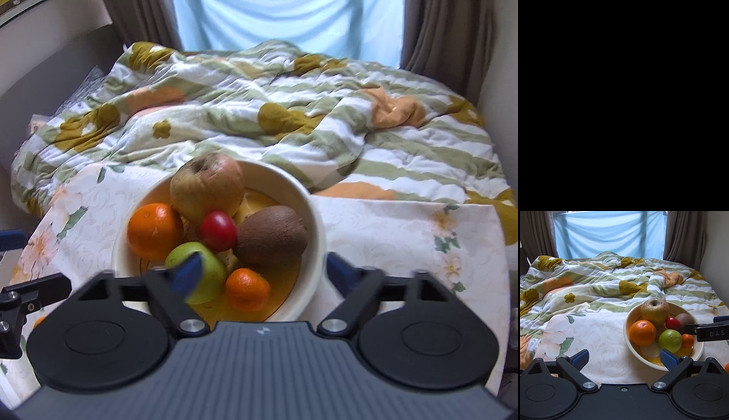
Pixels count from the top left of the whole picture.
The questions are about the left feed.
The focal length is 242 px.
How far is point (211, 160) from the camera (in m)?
0.213
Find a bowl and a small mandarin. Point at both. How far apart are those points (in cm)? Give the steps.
Bowl: pixel (315, 207), depth ≈ 20.6 cm
Small mandarin: pixel (247, 289), depth ≈ 16.7 cm
Gap in the image plane ≈ 8.1 cm
Depth gap = 20.6 - 16.7 = 3.9 cm
Straight-line distance = sqrt(gap in the image plane^2 + depth gap^2) = sqrt(8.1^2 + 3.9^2) = 9.0 cm
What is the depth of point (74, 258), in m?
0.237
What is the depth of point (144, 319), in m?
0.055
